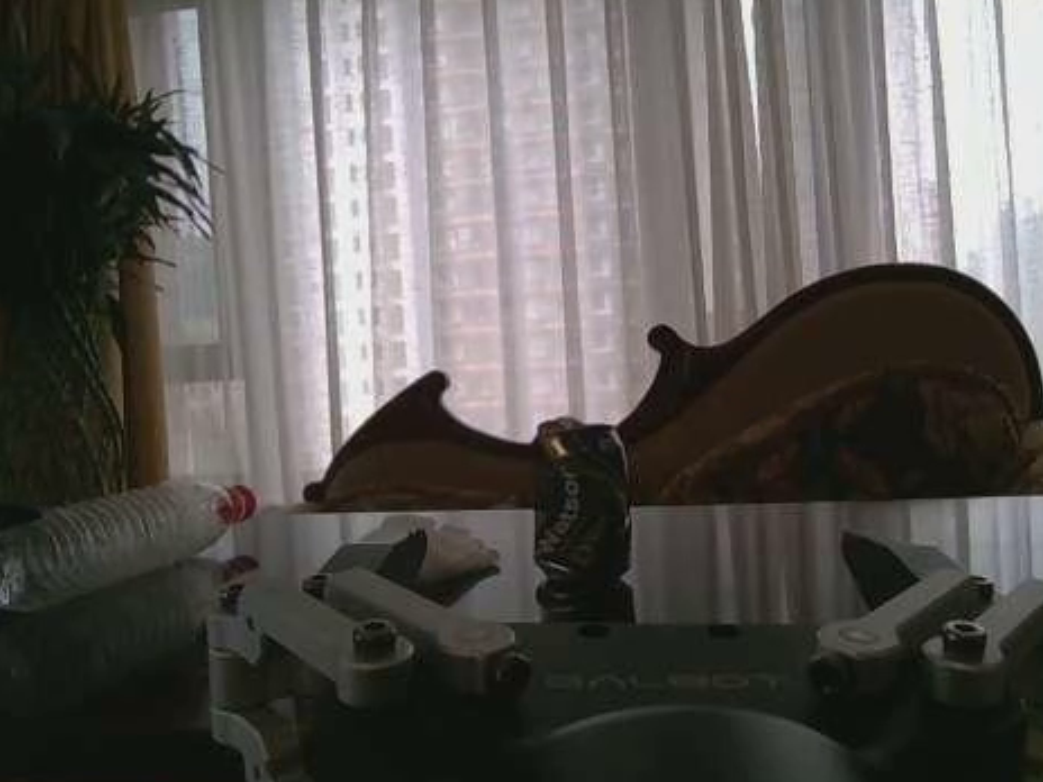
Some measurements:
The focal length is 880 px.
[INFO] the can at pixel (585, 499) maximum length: 9.5 centimetres
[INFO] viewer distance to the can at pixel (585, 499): 53.2 centimetres
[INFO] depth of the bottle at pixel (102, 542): 58.0 centimetres
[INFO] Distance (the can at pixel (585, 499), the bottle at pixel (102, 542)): 32.8 centimetres
